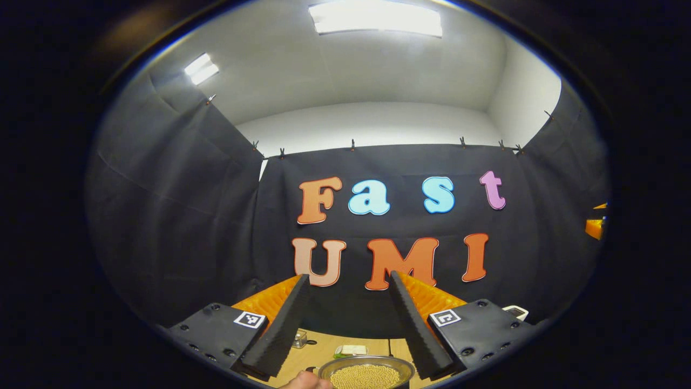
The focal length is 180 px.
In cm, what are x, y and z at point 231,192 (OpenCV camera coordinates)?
(-67.5, -2.2, 85.6)

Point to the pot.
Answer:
(367, 373)

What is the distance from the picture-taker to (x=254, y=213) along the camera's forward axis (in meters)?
1.021

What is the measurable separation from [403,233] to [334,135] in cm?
181.0

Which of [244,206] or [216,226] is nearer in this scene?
[216,226]

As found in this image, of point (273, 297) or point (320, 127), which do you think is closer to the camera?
point (273, 297)

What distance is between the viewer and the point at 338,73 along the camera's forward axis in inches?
65.72

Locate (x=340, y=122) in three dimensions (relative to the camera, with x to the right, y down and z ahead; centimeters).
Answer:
(-7.3, -115.0, 218.3)

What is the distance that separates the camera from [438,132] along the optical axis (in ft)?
6.054

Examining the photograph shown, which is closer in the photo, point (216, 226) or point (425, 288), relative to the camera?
point (425, 288)

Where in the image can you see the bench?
(318, 351)

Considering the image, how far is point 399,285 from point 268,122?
10.484 feet

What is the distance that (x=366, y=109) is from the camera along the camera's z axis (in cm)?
217.7

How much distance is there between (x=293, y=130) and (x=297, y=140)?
0.896 ft

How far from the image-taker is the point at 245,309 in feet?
0.228

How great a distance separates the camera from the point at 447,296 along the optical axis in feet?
0.264

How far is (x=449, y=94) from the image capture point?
68.47 inches

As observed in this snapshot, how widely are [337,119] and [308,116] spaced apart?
0.508m

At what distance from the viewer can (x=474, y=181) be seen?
78.5 cm
